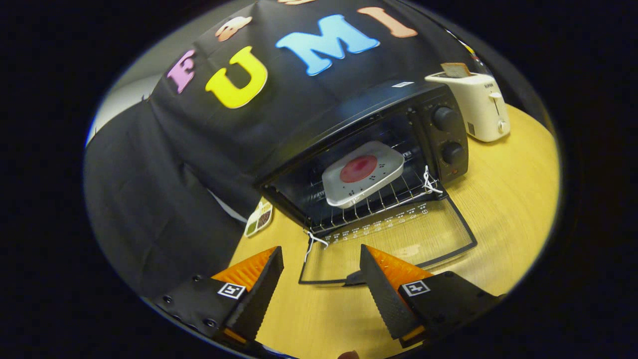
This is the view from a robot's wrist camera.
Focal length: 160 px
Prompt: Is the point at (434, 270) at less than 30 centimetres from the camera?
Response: Yes.

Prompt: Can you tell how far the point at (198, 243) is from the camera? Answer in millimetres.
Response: About 449 millimetres.

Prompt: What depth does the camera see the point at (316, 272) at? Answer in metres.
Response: About 0.235 metres from the camera.

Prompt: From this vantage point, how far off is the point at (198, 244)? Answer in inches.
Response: I'd estimate 17.5 inches.

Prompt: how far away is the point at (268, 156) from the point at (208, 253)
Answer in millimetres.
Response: roughly 563 millimetres

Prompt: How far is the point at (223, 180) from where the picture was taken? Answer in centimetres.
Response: The camera is 76.0 centimetres from the point at (223, 180).

